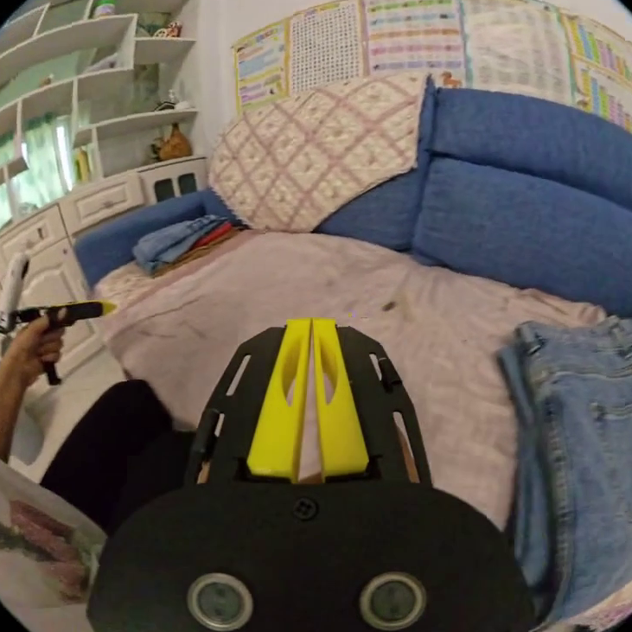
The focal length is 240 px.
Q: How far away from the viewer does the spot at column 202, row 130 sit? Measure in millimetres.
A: About 1813 mm.
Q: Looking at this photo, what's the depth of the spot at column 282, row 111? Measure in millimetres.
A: Looks like 1071 mm.
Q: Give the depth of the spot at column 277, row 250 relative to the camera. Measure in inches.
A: 44 in or so.
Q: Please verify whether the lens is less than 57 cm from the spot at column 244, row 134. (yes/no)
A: No
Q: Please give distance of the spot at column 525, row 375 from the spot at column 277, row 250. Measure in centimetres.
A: Looks like 105 cm.
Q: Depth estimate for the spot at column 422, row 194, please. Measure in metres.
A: 0.87 m.
